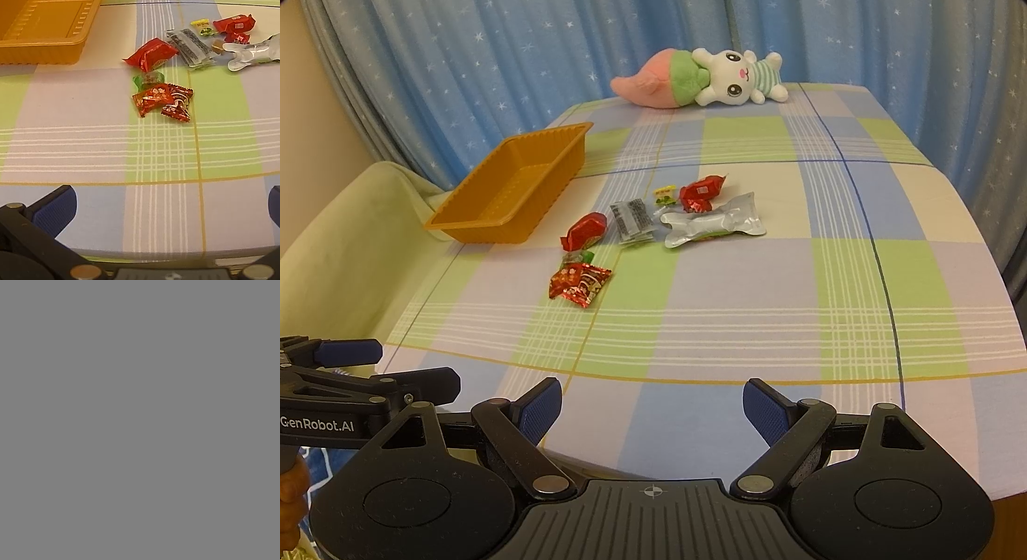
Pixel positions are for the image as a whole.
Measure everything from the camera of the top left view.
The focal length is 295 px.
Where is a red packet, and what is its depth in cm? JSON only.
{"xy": [152, 54], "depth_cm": 38.6}
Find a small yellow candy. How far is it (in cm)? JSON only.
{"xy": [204, 26], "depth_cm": 45.6}
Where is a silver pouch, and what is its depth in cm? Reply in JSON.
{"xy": [257, 50], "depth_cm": 40.8}
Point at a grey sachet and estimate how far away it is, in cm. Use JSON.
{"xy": [190, 48], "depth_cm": 40.4}
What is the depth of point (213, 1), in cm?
52.6
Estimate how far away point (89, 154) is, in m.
0.319
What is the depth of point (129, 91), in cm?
37.9
